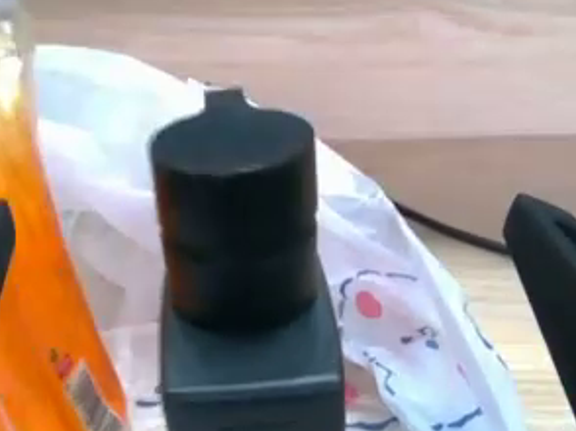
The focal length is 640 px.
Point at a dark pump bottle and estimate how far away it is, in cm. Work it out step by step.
Location: (251, 343)
Endpoints: (161, 335), (335, 328)
Span in the image = √((335 − 161)² + (335 − 328)²) = 174 px
Physical span ≈ 3.4 cm
Distance from the camera = focal length × physical span / span in the image = 640 × 3.4 / 174 = 12.5 cm
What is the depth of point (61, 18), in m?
0.405
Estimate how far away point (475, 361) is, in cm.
19.3
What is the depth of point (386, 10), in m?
0.381
